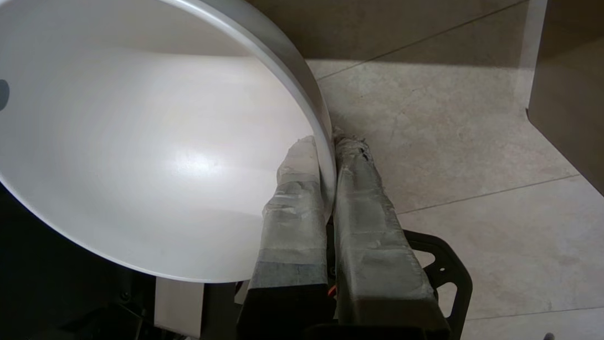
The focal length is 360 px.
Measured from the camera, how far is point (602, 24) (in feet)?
1.229

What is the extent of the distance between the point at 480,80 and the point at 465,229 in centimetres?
31.6

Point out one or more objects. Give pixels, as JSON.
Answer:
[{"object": "white bowl-shaped dish", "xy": [129, 141]}]

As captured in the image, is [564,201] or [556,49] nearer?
[556,49]

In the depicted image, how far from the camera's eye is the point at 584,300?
77.4 centimetres

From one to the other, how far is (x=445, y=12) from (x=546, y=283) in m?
0.614

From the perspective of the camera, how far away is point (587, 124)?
0.398 meters

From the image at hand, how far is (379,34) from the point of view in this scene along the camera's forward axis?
627mm

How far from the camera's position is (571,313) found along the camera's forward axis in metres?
0.795

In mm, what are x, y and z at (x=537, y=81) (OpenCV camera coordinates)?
(357, -135, 541)

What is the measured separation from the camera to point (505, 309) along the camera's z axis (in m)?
0.828

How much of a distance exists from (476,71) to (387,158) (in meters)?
0.223

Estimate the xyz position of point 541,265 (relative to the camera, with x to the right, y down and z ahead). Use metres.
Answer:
(0.507, 0.201, 0.758)

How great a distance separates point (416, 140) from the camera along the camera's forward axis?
2.274 ft

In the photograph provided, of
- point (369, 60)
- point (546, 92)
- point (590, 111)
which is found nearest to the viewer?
point (590, 111)

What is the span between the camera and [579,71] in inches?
16.35

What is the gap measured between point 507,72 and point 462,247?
37.1 centimetres

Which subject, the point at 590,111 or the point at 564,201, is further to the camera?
the point at 564,201
